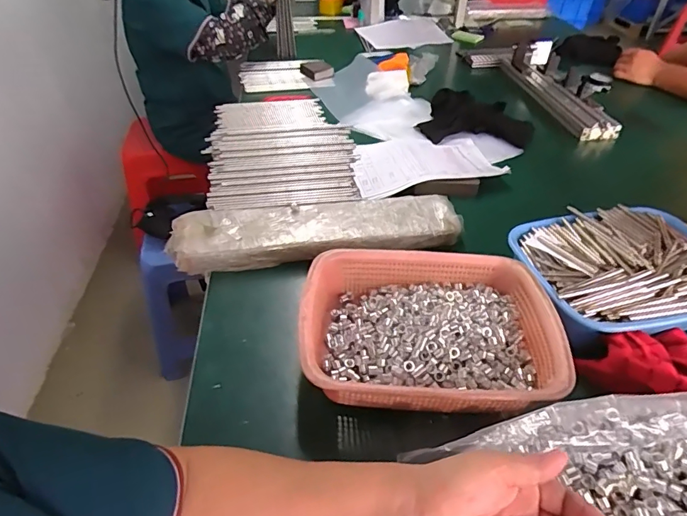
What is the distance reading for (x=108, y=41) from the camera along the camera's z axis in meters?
1.303

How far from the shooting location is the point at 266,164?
2.537ft

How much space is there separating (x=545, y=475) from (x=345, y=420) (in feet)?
0.744

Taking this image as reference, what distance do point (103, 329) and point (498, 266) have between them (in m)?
1.321

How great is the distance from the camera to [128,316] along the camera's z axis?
4.758 ft

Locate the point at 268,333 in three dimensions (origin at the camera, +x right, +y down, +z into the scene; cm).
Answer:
(-9.6, 9.7, 57.8)

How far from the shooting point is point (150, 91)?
4.093ft

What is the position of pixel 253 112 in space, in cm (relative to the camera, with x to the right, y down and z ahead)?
(-21.2, -34.1, 105.4)

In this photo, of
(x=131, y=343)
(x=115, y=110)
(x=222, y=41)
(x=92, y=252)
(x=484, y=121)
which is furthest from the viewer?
(x=92, y=252)

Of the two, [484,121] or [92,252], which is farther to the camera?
[92,252]

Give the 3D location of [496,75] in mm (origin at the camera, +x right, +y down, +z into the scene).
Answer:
(447, -533, 1311)

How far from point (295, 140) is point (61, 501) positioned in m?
0.661

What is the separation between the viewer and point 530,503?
340 millimetres

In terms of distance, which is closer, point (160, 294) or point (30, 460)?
point (30, 460)

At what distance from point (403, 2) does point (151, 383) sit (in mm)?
1690

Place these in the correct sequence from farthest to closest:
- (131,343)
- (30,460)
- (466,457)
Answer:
(131,343)
(466,457)
(30,460)

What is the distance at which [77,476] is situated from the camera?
274mm

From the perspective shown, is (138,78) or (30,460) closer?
(30,460)

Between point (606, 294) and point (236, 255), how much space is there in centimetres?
49.0

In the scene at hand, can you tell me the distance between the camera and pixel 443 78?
1.298 metres

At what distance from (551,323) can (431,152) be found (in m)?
0.508

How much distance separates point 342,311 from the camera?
0.597m

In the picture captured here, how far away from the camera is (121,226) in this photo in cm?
188.6
